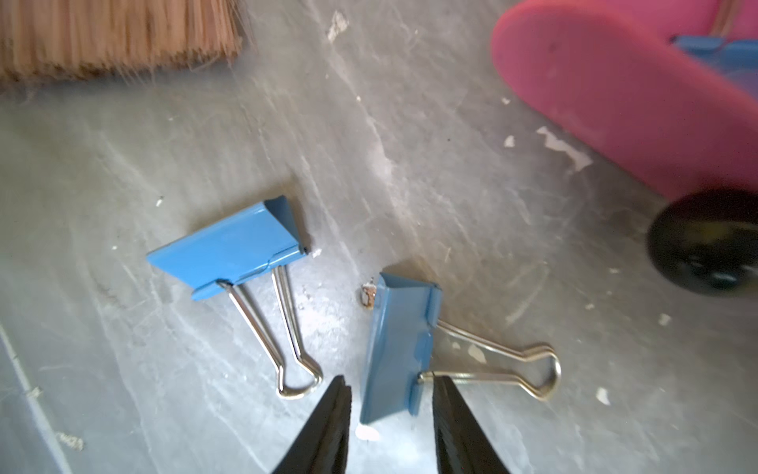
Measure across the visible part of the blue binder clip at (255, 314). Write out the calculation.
Actual span ≈ 8.0 cm
Opposite edges: (214, 223), (294, 398)
Span in pixels = √((294 − 214)² + (398 − 223)²) = 192 px
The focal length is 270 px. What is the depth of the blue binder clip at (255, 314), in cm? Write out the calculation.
Distance from the camera = focal length × actual span ÷ span in pixels = 270 × 8.0 ÷ 192 = 11.2 cm
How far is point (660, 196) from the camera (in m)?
0.104
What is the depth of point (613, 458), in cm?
11.4
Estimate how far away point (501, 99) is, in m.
0.105
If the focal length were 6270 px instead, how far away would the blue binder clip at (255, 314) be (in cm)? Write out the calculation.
Distance from the camera = focal length × actual span ÷ span in pixels = 6270 × 8.0 ÷ 192 = 261.2 cm
